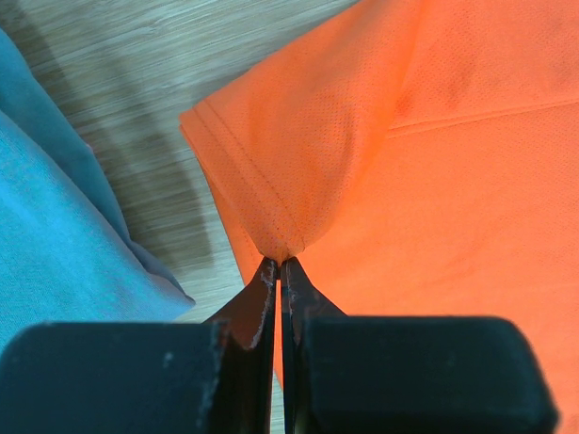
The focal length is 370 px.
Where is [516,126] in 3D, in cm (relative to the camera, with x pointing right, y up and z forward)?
(11.1, 4.4, 17.9)

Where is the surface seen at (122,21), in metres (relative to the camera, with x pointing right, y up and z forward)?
(-0.081, 0.095, 0.178)

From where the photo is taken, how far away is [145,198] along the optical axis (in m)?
0.21

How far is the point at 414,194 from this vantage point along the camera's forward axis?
0.631 feet

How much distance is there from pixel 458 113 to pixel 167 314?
0.18 metres

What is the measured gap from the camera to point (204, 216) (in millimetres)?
210

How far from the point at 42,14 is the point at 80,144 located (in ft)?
0.22

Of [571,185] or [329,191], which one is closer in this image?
[329,191]

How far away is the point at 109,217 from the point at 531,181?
21.4 cm

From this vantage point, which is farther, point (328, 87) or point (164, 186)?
point (164, 186)

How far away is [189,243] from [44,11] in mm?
137

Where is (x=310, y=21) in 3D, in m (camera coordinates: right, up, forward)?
(0.010, 0.091, 0.171)

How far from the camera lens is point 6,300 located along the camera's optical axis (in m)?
0.16

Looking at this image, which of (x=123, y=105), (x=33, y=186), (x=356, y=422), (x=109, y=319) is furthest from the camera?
(x=123, y=105)

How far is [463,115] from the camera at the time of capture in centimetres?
17.8

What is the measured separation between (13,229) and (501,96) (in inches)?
8.89

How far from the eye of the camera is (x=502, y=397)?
0.099 feet

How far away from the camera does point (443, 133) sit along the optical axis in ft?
0.60

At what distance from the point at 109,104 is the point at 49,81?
0.03 m

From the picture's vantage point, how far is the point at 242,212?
0.15 m

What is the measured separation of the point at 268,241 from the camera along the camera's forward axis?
149 millimetres

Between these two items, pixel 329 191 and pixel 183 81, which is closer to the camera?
pixel 329 191

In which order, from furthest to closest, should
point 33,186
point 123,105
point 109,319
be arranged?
point 123,105
point 109,319
point 33,186
